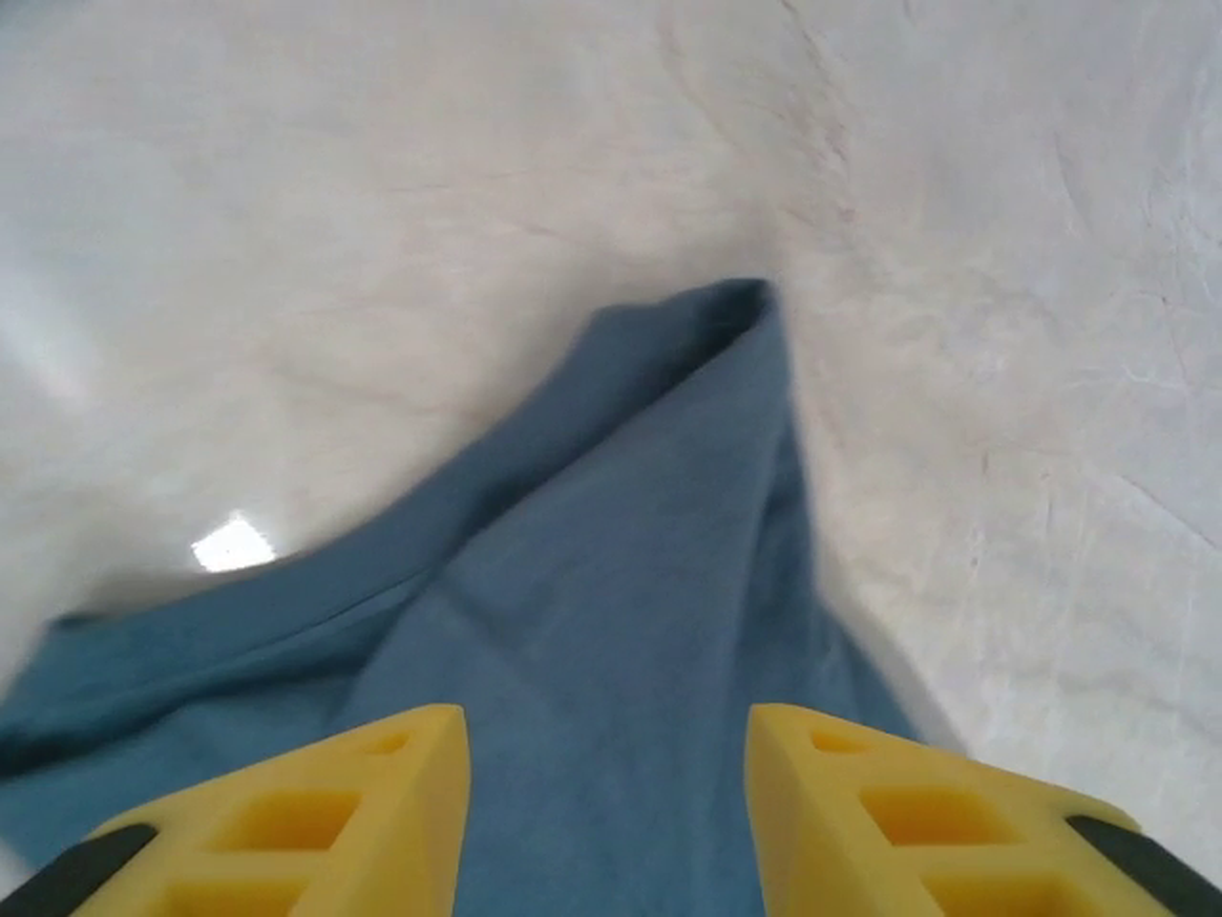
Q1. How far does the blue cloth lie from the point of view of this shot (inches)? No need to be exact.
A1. 8 inches

